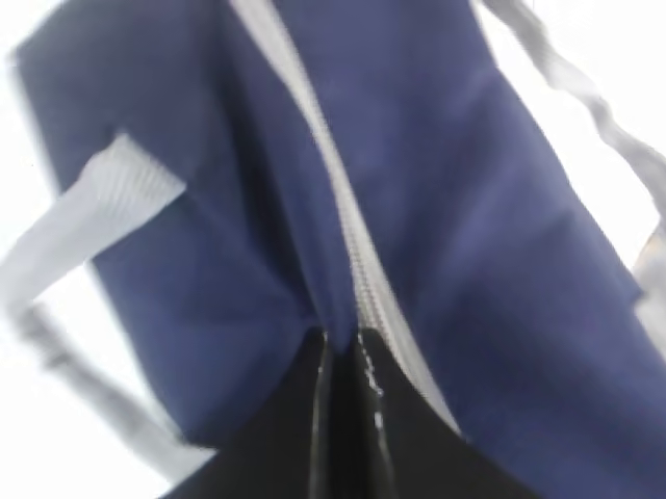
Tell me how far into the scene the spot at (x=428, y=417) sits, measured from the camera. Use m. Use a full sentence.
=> From the viewpoint of this photo, the spot at (x=428, y=417) is 0.081 metres away.
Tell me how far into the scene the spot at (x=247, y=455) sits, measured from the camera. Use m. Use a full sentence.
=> From the viewpoint of this photo, the spot at (x=247, y=455) is 0.070 metres away.
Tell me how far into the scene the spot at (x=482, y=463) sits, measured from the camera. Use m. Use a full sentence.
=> From the viewpoint of this photo, the spot at (x=482, y=463) is 0.069 metres away.
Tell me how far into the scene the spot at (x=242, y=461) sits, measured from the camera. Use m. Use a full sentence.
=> From the viewpoint of this photo, the spot at (x=242, y=461) is 0.069 metres away.
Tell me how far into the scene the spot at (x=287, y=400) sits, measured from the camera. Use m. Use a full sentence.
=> From the viewpoint of this photo, the spot at (x=287, y=400) is 0.085 metres away.
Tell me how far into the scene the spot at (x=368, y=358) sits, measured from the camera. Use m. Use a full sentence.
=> From the viewpoint of this photo, the spot at (x=368, y=358) is 0.100 metres away.
